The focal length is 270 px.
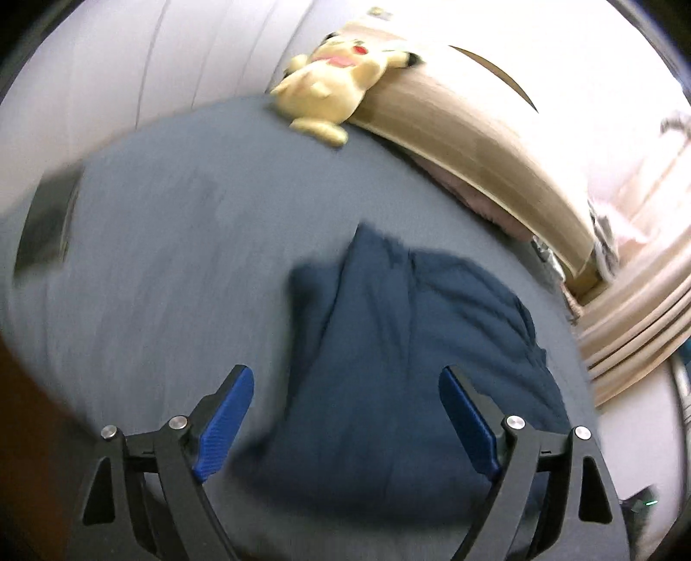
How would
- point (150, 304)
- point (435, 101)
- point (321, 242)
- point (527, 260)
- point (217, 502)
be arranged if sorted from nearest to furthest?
point (217, 502)
point (150, 304)
point (321, 242)
point (435, 101)
point (527, 260)

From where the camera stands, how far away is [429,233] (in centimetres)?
49.1

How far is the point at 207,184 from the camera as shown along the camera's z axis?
10.89 inches

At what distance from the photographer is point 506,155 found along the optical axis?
0.558m

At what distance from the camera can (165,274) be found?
198mm

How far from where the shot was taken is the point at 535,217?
2.106 ft

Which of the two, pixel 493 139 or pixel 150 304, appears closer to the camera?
pixel 150 304

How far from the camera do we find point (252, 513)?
0.437ft

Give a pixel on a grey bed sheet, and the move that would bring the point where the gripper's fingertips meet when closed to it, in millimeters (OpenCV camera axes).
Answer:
(164, 259), offset (-168, -70, 74)

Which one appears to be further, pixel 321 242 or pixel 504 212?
pixel 504 212

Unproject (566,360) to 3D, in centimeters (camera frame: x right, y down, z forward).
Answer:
(67.6, 19.3, 58.3)

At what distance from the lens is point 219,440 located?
71 millimetres

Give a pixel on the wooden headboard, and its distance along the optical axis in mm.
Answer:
(467, 130), 550 mm

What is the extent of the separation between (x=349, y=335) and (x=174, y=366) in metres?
0.142

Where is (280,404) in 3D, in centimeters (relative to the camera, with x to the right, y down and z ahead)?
(-5.1, 8.6, 19.5)

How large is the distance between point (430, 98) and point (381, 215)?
0.425 m

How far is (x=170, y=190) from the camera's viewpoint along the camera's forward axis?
244 millimetres

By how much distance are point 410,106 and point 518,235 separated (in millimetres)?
575

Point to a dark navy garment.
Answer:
(406,354)

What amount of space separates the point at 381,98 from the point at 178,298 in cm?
68.6

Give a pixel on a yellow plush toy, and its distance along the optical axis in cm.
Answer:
[333, 82], 43.1 cm
